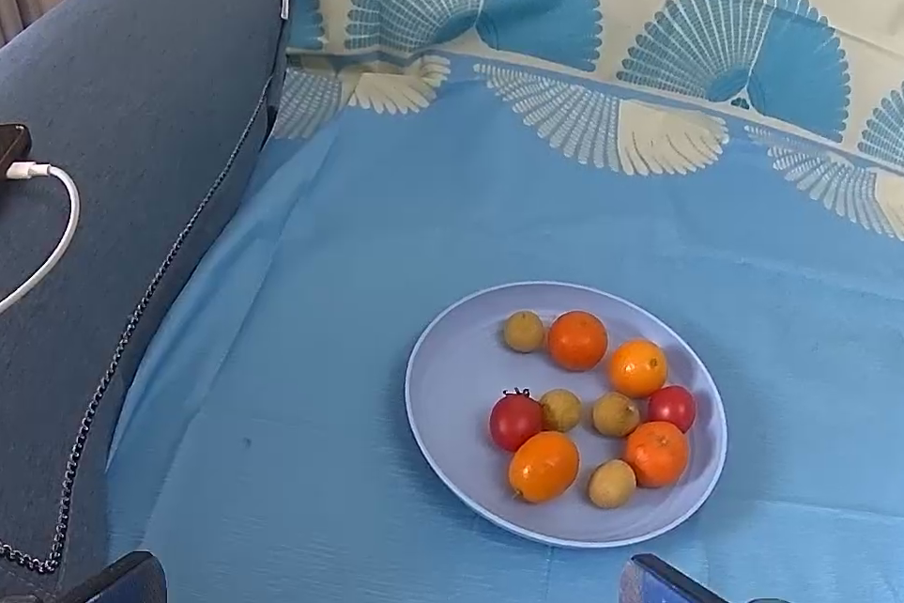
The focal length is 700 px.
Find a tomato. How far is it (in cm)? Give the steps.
Location: (518, 413)
Edges: (494, 441), (535, 400)
Apparent span = √((535 - 494)² + (441 - 400)²) = 58 px
Real span ≈ 3.3 cm
Depth = focal length · real span / apparent span = 700 · 3.3 / 58 = 39.8 cm
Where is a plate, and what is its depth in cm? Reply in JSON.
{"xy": [461, 367], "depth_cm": 42.7}
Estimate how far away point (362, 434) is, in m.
0.406
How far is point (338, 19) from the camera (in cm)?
61.8
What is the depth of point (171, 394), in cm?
41.6
